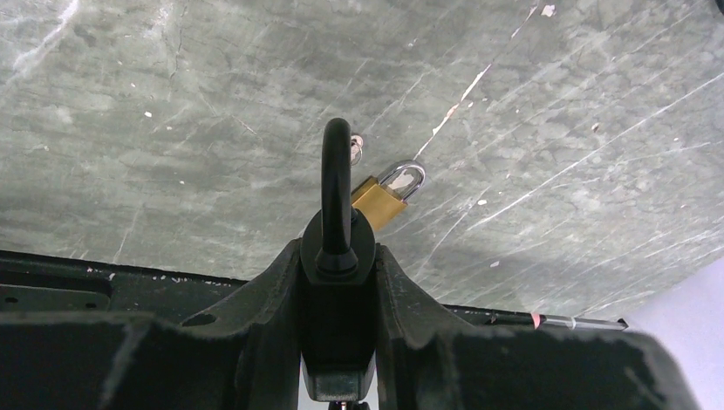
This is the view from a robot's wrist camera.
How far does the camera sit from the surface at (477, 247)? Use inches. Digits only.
13.6
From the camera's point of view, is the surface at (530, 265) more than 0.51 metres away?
no
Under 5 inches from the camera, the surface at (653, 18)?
no
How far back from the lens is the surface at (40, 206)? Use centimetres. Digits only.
19.7
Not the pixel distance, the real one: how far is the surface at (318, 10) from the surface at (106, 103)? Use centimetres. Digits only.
10.5
